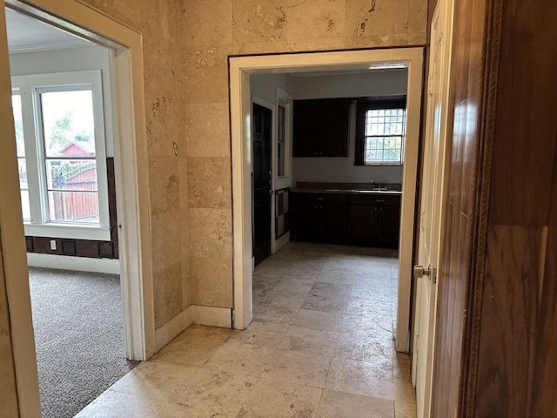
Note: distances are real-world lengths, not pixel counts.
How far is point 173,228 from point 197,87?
1111 mm

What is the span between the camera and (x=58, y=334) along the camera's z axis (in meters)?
3.01

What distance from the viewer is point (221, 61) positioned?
2.83 metres

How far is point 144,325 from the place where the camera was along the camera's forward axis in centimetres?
259

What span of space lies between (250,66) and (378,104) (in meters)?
3.81

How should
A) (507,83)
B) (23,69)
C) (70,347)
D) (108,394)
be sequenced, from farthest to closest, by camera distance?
(23,69), (70,347), (108,394), (507,83)

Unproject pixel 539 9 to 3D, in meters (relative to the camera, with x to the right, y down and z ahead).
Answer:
(0.43, -0.33, 0.62)

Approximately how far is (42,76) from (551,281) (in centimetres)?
530

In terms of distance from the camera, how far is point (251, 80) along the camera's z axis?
4547mm

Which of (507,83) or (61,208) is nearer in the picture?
(507,83)

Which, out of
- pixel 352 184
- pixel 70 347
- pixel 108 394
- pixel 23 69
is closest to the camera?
pixel 108 394

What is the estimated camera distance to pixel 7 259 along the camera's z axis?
1.54 m

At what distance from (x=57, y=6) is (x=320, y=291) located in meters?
3.24

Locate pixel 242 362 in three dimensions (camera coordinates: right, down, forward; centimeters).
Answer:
(-25, 107, 260)

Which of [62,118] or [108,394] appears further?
[62,118]

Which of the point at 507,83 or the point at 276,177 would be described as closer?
the point at 507,83

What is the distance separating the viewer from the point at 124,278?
8.38ft

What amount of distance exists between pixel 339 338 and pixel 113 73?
2481 millimetres

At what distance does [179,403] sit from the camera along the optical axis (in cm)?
216

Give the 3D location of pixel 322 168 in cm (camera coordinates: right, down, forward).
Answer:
(76, -70, 650)

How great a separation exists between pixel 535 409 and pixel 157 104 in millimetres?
2577

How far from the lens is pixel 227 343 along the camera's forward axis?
287 cm

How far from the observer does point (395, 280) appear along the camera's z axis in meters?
4.32
